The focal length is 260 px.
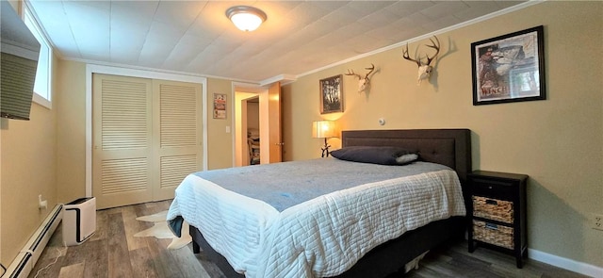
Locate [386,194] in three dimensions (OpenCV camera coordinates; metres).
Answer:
(0.52, 0.34, 1.56)

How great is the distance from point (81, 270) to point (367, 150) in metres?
2.60

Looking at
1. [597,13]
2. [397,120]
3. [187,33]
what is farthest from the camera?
[397,120]

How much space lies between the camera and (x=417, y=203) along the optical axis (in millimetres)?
1729

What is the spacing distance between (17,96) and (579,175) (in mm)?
3761

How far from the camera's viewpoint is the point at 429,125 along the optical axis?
8.90ft

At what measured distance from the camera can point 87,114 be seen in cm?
346

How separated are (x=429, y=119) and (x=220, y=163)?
3.40 meters

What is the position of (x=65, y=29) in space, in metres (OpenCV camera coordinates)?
(-2.24, -1.04, 2.42)

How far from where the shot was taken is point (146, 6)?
1991mm

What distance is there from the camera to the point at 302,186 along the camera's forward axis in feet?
5.11

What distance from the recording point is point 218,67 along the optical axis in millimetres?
3840

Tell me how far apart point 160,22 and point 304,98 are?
2500 millimetres

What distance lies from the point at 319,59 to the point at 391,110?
1213 millimetres

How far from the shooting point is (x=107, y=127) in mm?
3631

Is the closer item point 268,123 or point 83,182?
point 83,182

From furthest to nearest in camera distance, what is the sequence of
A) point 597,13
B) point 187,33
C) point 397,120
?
point 397,120
point 187,33
point 597,13

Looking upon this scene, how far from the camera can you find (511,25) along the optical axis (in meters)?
2.14

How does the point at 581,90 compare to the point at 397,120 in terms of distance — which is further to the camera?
the point at 397,120

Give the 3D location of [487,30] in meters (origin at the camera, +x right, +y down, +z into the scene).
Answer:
(1.66, -0.97, 2.28)

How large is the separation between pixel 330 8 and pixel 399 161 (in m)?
1.47

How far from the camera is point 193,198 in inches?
74.0

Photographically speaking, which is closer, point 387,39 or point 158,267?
point 158,267
